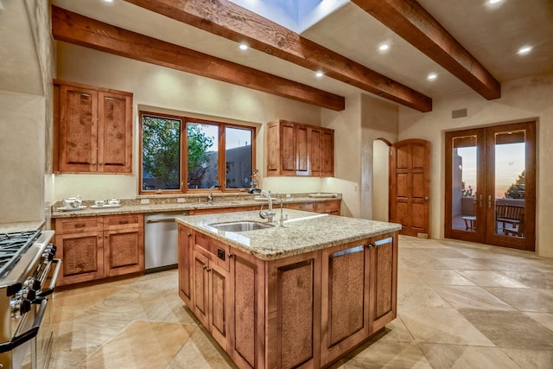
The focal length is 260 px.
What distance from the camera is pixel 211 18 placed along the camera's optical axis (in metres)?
2.63

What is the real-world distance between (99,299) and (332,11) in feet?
13.4

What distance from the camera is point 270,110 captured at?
5461 mm

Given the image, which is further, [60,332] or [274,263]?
[60,332]

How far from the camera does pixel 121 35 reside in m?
3.18

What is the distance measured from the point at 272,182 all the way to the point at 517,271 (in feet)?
13.8

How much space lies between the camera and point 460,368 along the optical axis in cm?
182

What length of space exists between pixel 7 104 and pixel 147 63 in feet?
6.81

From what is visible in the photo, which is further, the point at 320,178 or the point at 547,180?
the point at 320,178

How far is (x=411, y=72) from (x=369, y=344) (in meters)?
4.28

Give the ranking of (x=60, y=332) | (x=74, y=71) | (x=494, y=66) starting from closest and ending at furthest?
(x=60, y=332) < (x=74, y=71) < (x=494, y=66)

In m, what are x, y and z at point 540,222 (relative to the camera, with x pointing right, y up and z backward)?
(4.62, -0.67, -4.52)

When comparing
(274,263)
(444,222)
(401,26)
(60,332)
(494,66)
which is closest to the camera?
(274,263)

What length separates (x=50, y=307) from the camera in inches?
73.5

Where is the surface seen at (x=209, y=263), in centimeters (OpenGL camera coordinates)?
(-51, -60, -198)

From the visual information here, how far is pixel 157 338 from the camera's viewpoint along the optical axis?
2168 millimetres

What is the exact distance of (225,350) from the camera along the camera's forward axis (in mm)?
1840

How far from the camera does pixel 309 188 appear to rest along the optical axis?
248 inches

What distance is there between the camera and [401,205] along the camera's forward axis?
246 inches

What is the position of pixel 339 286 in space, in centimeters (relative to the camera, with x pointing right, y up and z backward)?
(43, -70, -176)

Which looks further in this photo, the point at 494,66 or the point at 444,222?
the point at 444,222

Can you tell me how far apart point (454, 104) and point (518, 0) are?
3.07 meters

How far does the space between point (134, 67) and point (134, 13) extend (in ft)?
3.79
